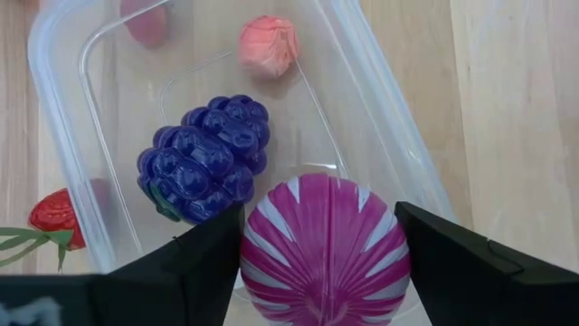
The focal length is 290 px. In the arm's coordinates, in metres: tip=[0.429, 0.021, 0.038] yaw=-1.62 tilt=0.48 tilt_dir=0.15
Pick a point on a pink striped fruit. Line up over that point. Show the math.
Pink striped fruit: pixel (327, 258)
Going straight down, the gripper lands at: (319, 214)
Error right in the picture ≈ 0.002 m
Error up in the picture ≈ -0.010 m
Picture right, in the arm's axes = (cos(yaw), sin(yaw)) = (cos(-1.62), sin(-1.62)) = (-0.049, -0.999)
Picture up, in the arm's axes = (-sin(yaw), cos(yaw)) = (0.999, -0.049)
Move = error right × picture right + error up × picture up = 0.002 × (-0.049, -0.999) + (-0.010) × (0.999, -0.049) = (-0.010, -0.002) m
New position = tip + move = (0.429, 0.021) + (-0.010, -0.002) = (0.419, 0.019) m
Length of the move = √((-0.010)² + (-0.002)²) = 0.010 m
Lined up before the move (within 0.02 m)? 0.010 < 0.02, so yes
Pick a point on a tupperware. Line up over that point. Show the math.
Tupperware: pixel (119, 87)
Going straight down, the gripper lands at: (319, 214)
Error right in the picture ≈ -0.112 m
Error up in the picture ≈ 0.068 m
Picture right, in the arm's axes = (cos(yaw), sin(yaw)) = (cos(-1.62), sin(-1.62)) = (-0.049, -0.999)
Picture up, in the arm's axes = (-sin(yaw), cos(yaw)) = (0.999, -0.049)
Move = error right × picture right + error up × picture up = -0.112 × (-0.049, -0.999) + 0.068 × (0.999, -0.049) = (0.073, 0.109) m
New position = tip + move = (0.429, 0.021) + (0.073, 0.109) = (0.502, 0.130) m
Length of the move = √(0.073² + 0.109²) = 0.131 m
Lined up before the move (within 0.02 m)? 0.131 ≥ 0.02, so no
